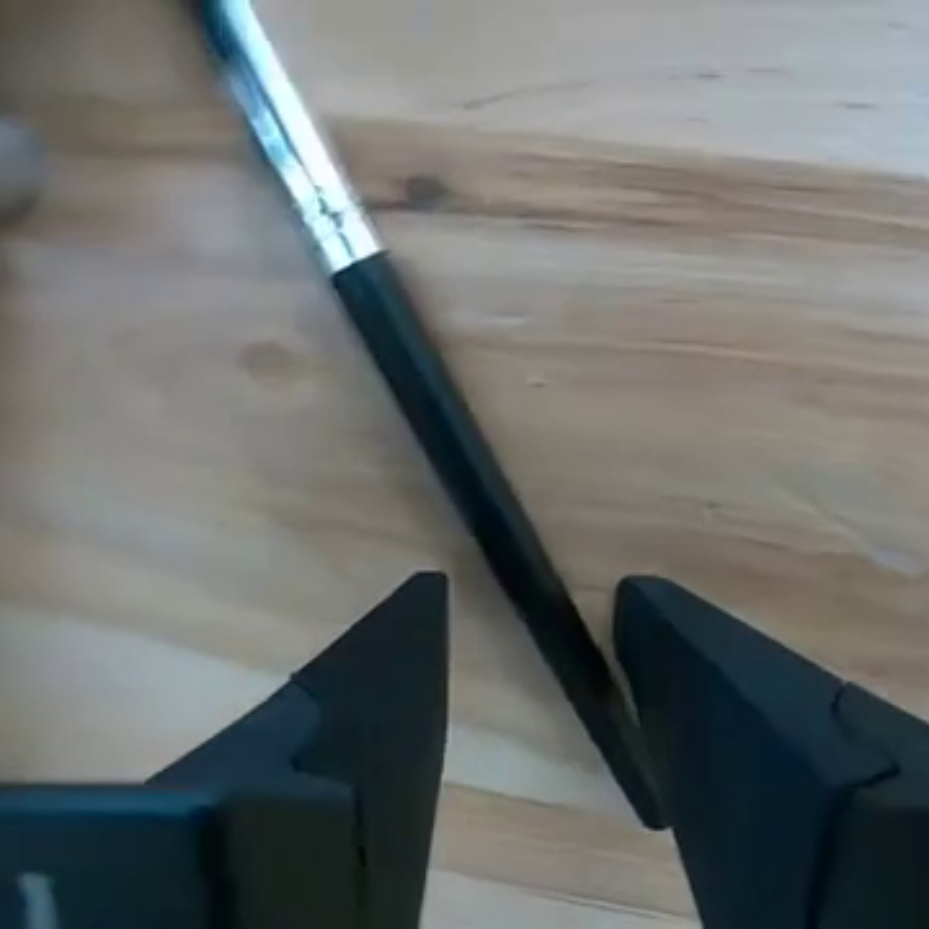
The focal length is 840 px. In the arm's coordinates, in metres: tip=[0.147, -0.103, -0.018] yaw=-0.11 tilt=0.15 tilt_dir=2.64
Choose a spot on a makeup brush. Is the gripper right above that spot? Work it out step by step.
Makeup brush: at (401, 339)
Where the gripper would land: (559, 617)
Error right in the image ≈ -0.018 m
Error up in the image ≈ 0.037 m
Image right, in the arm's axes = (cos(yaw), sin(yaw)) = (cos(-0.11), sin(-0.11)) = (0.994, -0.110)
Image up, in the arm's axes = (-sin(yaw), cos(yaw)) = (0.110, 0.994)
Move = error right × image right + error up × image up = -0.018 × (0.994, -0.110) + 0.037 × (0.110, 0.994) = (-0.014, 0.039) m
Goal = tip + move = (0.147, -0.103) + (-0.014, 0.039) = (0.133, -0.064) m
Length of the move = √((-0.014)² + 0.039²) = 0.041 m
Lined up (within 0.02 m)? 0.041 ≥ 0.02, so no
